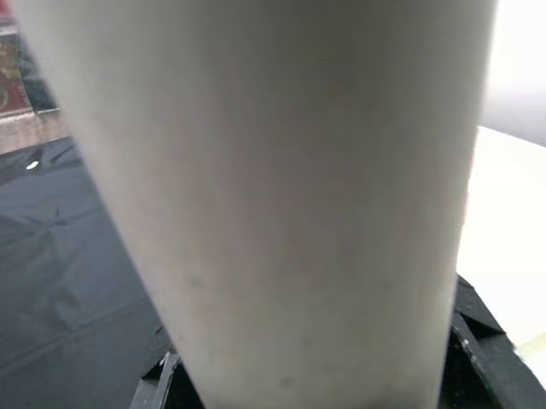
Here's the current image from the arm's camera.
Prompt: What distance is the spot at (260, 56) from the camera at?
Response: 3.8 cm

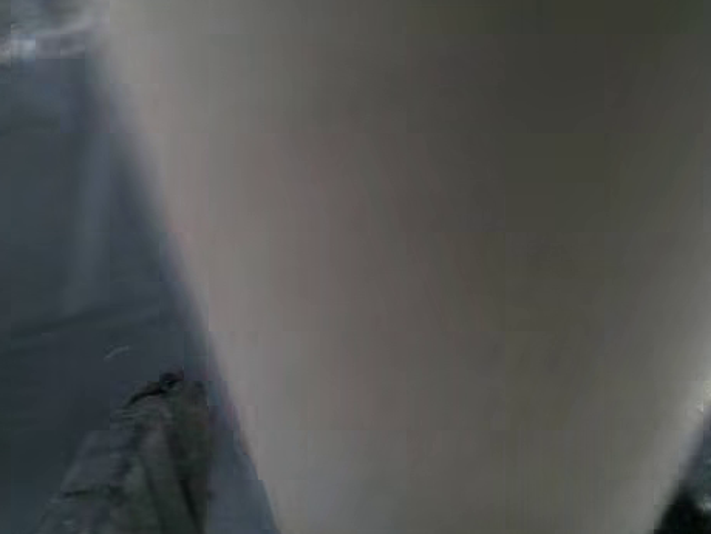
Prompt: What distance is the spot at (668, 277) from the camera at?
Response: 4.4 cm

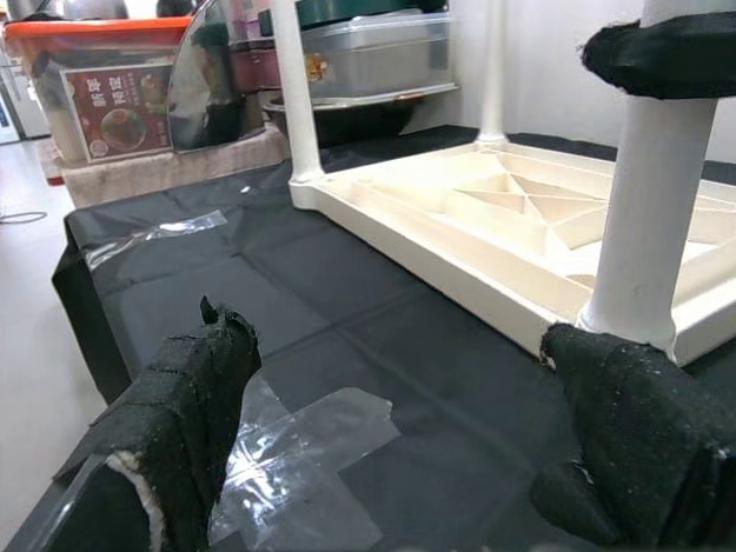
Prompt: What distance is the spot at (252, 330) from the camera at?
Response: 10.2 cm

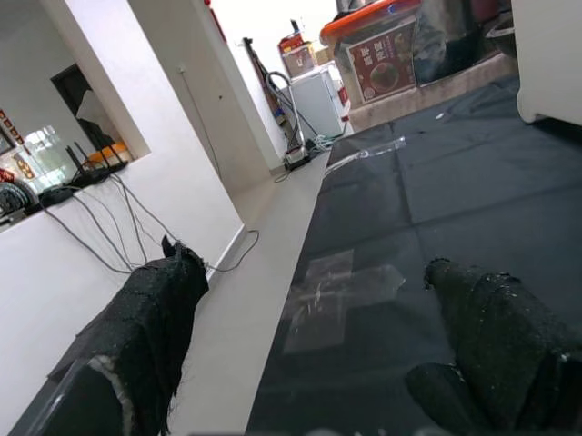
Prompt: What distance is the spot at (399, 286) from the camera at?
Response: 32.0 cm

